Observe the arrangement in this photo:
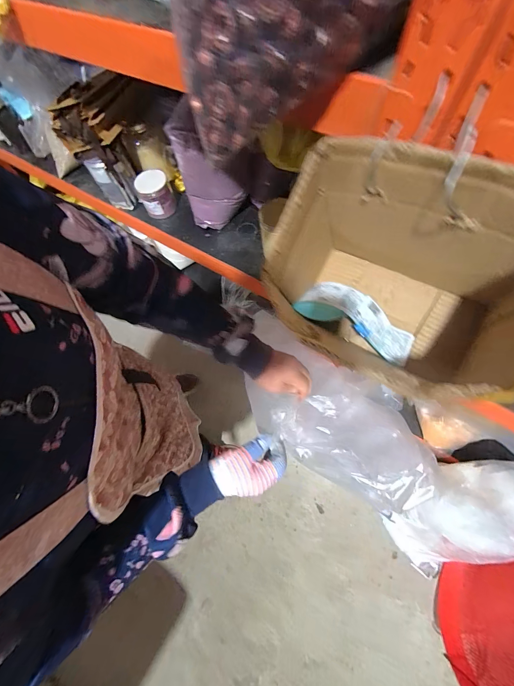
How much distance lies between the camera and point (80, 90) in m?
0.606

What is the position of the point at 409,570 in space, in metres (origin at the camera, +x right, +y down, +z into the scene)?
(0.520, 0.775, 0.994)

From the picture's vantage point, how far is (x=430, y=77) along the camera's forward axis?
0.200 meters

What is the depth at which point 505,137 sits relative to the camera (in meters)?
0.203

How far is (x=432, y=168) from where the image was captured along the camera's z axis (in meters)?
0.202

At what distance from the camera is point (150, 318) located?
366 mm

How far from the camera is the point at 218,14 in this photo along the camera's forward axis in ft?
0.608

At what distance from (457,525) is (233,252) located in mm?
893

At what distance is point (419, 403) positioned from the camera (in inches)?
36.51

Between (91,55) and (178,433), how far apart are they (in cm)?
75.2

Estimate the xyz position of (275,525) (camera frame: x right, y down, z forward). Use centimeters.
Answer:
(6.3, 67.0, 105.8)

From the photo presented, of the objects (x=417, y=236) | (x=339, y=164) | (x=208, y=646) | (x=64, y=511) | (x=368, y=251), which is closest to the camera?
(x=64, y=511)

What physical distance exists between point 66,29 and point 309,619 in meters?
1.540

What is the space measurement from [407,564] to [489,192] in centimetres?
123.2

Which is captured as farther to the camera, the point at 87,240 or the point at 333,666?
the point at 333,666

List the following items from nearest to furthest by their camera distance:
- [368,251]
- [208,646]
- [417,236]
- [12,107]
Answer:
[417,236] < [368,251] < [12,107] < [208,646]

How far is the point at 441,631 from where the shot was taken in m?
0.934

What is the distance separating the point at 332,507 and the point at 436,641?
457 mm

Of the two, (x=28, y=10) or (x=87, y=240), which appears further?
(x=28, y=10)

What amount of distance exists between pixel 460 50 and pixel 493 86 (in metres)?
0.034

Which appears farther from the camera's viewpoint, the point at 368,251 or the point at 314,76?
the point at 368,251

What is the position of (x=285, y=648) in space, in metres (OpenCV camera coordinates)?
(0.092, 1.005, 0.958)

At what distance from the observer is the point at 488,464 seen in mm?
805
